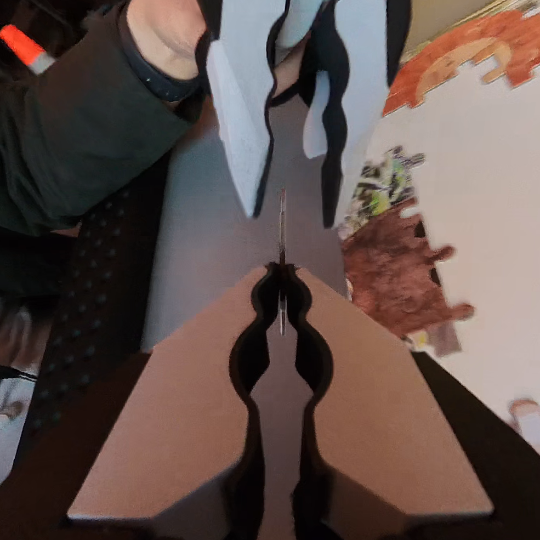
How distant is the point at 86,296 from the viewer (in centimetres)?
35.4

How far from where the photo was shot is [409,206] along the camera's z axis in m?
0.241

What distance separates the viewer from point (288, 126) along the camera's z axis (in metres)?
0.346

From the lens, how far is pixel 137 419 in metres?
0.079

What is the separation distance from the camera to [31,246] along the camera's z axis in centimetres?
45.4

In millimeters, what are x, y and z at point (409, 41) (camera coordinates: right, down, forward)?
(96, -153, 313)

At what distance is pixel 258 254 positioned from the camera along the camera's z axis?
0.963ft

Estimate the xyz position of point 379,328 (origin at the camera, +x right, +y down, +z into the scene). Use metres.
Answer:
(0.026, 0.014, 0.102)

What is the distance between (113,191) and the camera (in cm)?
41.1

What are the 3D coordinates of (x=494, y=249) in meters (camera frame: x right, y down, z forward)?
(0.104, -0.008, 0.200)

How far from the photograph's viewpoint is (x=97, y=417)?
0.262 ft

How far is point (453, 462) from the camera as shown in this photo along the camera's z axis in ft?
0.224
